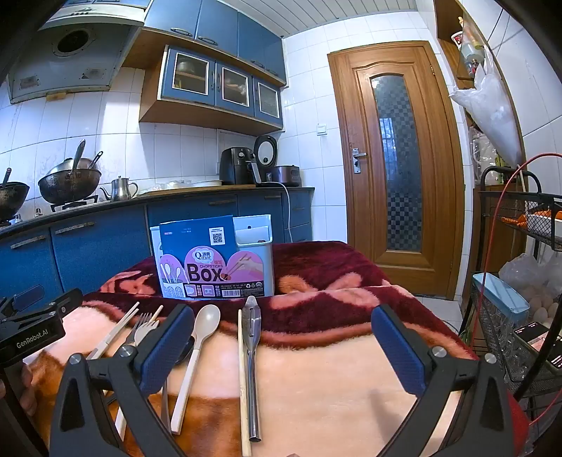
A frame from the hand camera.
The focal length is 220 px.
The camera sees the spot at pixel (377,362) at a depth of 0.147 metres.
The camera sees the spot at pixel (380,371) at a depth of 0.135 metres.
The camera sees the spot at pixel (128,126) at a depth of 0.896 metres.
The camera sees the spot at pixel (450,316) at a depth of 0.993 metres.
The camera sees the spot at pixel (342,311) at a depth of 0.237 metres.
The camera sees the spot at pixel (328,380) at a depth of 0.138 metres.
